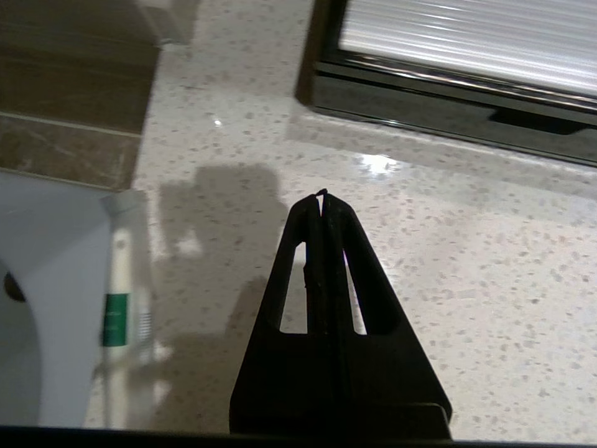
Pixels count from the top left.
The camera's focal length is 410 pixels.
Prompt: I'm trying to figure out if the spot at pixel (477, 54) or the spot at pixel (175, 371) is closer to the camera. Which?
Response: The spot at pixel (477, 54).

Prompt: From this vantage point, how far off is the spot at pixel (440, 343)?
Response: About 0.238m.

Prompt: What's the distance to the spot at pixel (120, 347) from the camera position?
Response: About 0.215m.

Prompt: In this picture, how far from the camera is the spot at pixel (471, 57)?
Response: About 0.184m.

Prompt: 0.54m — is the spot at pixel (375, 109) closer than that to the camera? Write 1 for yes and 0 for no.
Response: 1

Prompt: Is the gap between the camera and the spot at pixel (165, 79) smaller than 0.1m? Write 1 for yes and 0 for no.
Response: 0

Prompt: Please give distance of the spot at pixel (375, 109) from the spot at pixel (165, 79).
Response: About 0.130m.

Prompt: How much distance lies between the spot at pixel (120, 347) and the spot at pixel (471, 57), point to point?
Response: About 0.227m.

